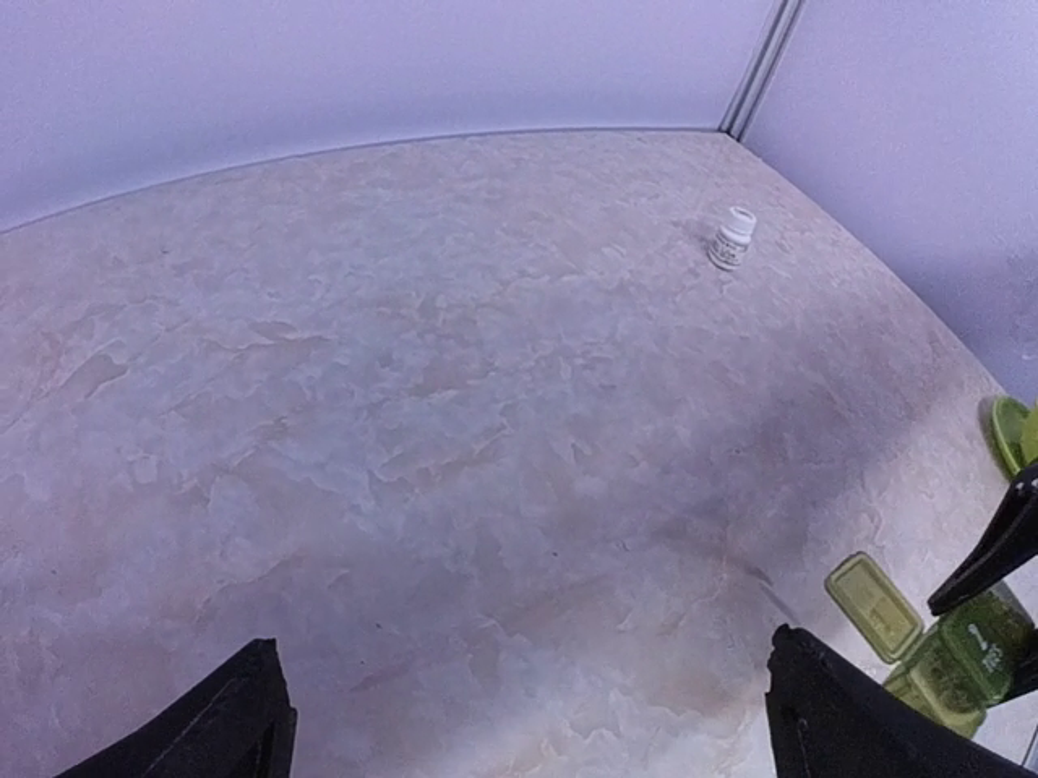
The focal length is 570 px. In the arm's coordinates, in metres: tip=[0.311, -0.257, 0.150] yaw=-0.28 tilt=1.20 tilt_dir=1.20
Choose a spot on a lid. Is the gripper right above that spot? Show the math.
Lid: pixel (866, 595)
Spot straight below the gripper: (442, 748)
Gap right in the image ≈ 0.130 m
Gap up in the image ≈ 0.030 m
Image right, in the arm's axes = (cos(yaw), sin(yaw)) = (cos(-0.28), sin(-0.28)) = (0.961, -0.276)
Image up, in the arm's axes = (-sin(yaw), cos(yaw)) = (0.276, 0.961)
Move = gap right × image right + gap up × image up = 0.130 × (0.961, -0.276) + 0.030 × (0.276, 0.961) = (0.133, -0.007) m
Target = tip + move = (0.311, -0.257) + (0.133, -0.007) = (0.444, -0.264) m
Distance to move = √(0.133² + (-0.007)²) = 0.133 m
Lined up (within 0.02 m)? 0.133 ≥ 0.02, so no
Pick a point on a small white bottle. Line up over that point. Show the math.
Small white bottle: pixel (730, 243)
Spot straight below the gripper: (442, 748)
Gap right in the image ≈ 0.209 m
Gap up in the image ≈ 0.369 m
Image right, in the arm's axes = (cos(yaw), sin(yaw)) = (cos(-0.28), sin(-0.28)) = (0.961, -0.276)
Image up, in the arm's axes = (-sin(yaw), cos(yaw)) = (0.276, 0.961)
Move = gap right × image right + gap up × image up = 0.209 × (0.961, -0.276) + 0.369 × (0.276, 0.961) = (0.303, 0.297) m
Target = tip + move = (0.311, -0.257) + (0.303, 0.297) = (0.614, 0.040) m
Distance to move = √(0.303² + 0.297²) = 0.424 m
Lined up before the move (within 0.02 m)? 0.424 ≥ 0.02, so no
